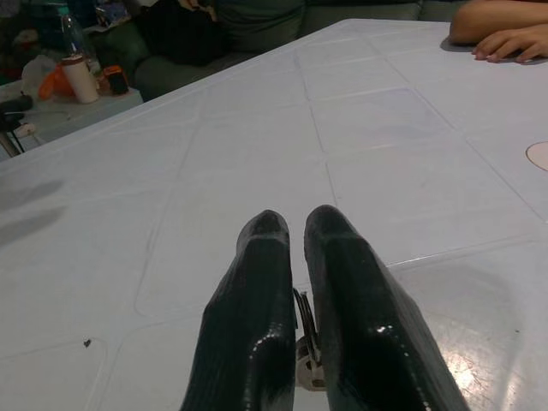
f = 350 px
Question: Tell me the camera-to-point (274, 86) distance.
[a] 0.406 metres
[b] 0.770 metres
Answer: [a]

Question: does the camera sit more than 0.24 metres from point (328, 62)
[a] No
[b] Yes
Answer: [b]

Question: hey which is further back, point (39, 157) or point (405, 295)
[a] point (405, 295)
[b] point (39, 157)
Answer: [b]

